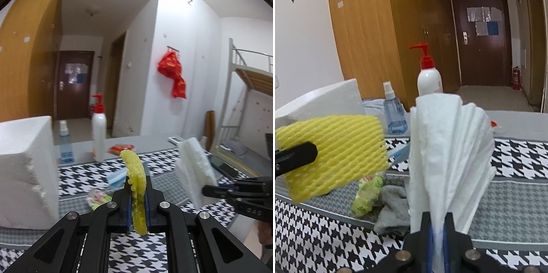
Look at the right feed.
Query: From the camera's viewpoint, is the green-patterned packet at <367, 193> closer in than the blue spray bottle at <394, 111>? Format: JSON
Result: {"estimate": true}
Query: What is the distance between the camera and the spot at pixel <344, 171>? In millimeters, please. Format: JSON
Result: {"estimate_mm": 171}
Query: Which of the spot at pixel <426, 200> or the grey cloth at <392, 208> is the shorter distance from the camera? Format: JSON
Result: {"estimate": "spot at pixel <426, 200>"}
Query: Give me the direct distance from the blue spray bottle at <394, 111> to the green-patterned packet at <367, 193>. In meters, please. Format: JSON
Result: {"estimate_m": 0.240}
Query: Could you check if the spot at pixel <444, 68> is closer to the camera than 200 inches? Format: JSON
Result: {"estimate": true}
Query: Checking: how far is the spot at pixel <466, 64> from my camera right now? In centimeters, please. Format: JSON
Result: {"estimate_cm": 352.5}
